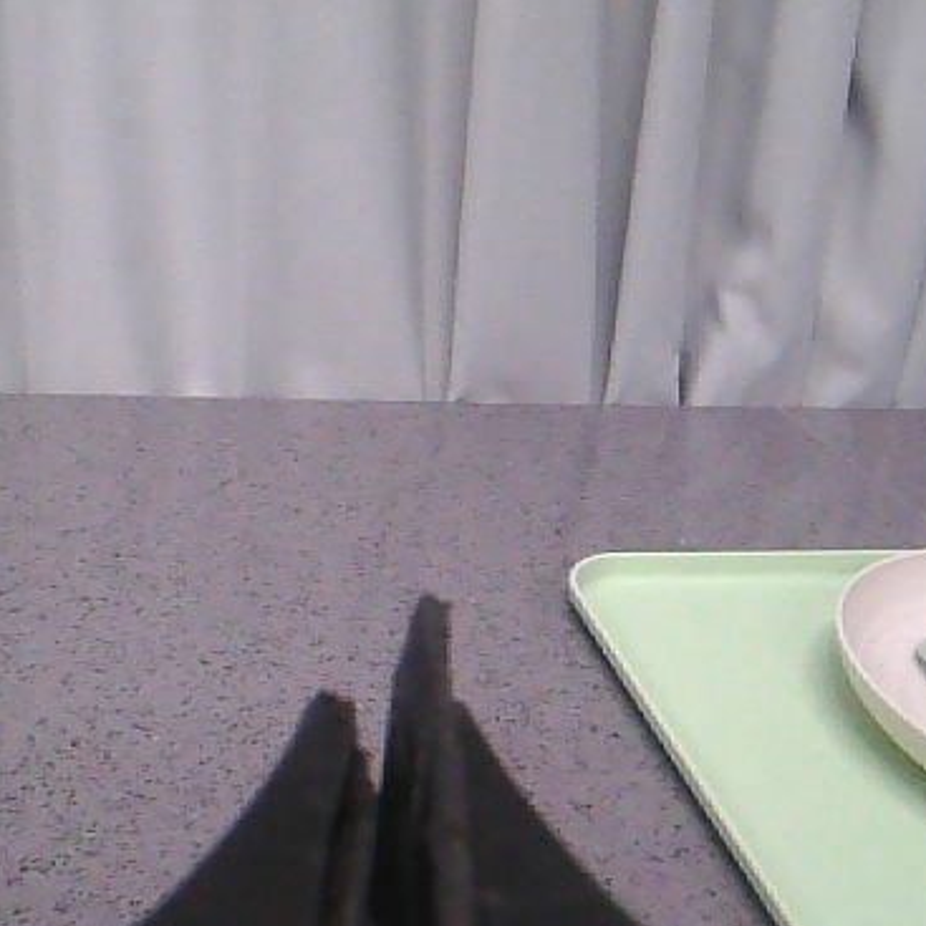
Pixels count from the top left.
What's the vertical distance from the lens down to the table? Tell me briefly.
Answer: The camera is at 268 mm.
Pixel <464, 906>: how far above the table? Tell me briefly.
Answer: Its height is 214 mm.
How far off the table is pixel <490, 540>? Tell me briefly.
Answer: It's 0 mm up.
